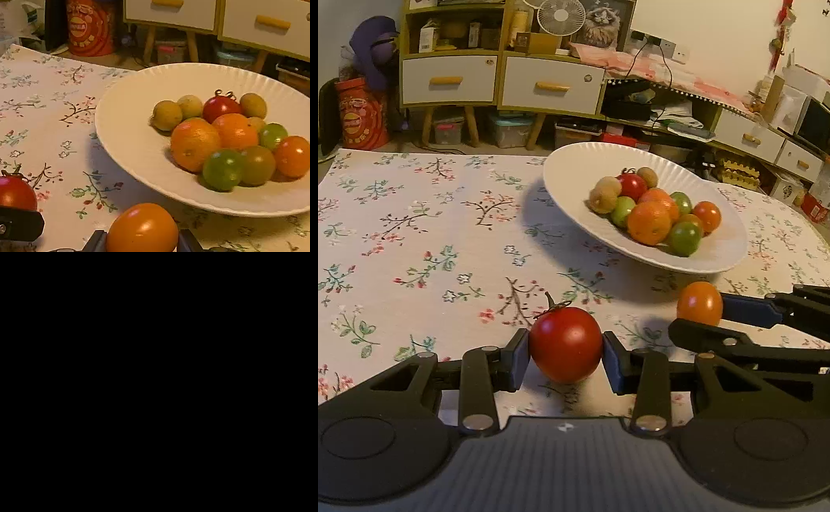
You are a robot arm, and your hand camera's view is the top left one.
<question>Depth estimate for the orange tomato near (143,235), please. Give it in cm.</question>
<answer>Roughly 12.5 cm.</answer>
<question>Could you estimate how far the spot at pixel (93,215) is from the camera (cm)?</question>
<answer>Roughly 20.4 cm.</answer>
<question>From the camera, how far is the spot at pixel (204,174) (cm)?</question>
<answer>Roughly 19.6 cm.</answer>
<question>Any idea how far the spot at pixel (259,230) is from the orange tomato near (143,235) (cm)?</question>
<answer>Roughly 10.2 cm.</answer>
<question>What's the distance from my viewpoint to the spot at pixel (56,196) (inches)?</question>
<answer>Roughly 8.5 in.</answer>
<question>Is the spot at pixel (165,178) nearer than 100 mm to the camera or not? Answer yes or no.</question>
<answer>No.</answer>
